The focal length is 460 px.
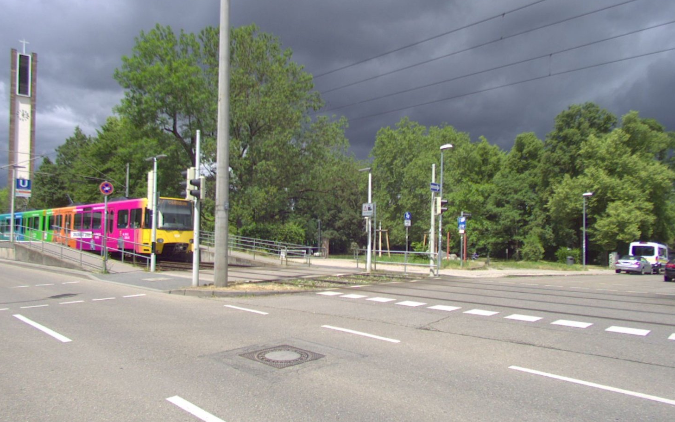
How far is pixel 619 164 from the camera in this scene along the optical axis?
48200mm

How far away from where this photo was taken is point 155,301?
1007cm

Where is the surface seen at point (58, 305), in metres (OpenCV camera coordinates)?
(-5.93, 1.96, 9.36)

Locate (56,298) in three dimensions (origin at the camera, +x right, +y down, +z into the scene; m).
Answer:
(-6.65, 2.01, 10.40)

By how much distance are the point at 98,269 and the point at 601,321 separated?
1561cm

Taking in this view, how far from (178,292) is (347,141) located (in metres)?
41.2

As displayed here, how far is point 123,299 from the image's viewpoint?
1028cm

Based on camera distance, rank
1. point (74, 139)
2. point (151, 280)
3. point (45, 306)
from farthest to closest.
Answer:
point (74, 139) > point (151, 280) > point (45, 306)

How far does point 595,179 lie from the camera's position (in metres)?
48.5

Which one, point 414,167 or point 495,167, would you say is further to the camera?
point 495,167

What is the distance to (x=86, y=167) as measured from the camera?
41128 millimetres

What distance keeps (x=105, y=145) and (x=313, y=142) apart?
2022 centimetres

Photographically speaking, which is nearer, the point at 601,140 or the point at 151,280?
the point at 151,280

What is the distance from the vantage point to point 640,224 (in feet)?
145

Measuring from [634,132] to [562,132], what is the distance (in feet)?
24.2

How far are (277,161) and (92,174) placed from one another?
17350 mm

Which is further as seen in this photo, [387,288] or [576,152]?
[576,152]

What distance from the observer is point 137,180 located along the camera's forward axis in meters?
43.3

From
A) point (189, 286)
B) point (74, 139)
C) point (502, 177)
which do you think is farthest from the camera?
point (502, 177)

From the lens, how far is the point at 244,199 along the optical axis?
3392 cm

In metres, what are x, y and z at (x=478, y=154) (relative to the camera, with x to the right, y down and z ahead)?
(22.07, -8.62, 75.17)

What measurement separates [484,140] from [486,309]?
70.4 m

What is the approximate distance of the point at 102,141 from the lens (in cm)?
4232
